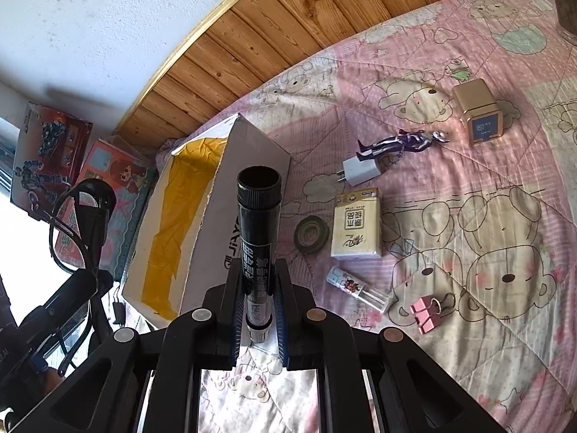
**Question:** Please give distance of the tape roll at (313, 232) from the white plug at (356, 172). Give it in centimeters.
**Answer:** 9.3 cm

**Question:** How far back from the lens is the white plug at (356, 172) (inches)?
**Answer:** 11.3 in

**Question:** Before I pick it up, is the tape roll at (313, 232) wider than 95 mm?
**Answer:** No

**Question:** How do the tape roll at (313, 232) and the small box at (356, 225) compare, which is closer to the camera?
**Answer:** The small box

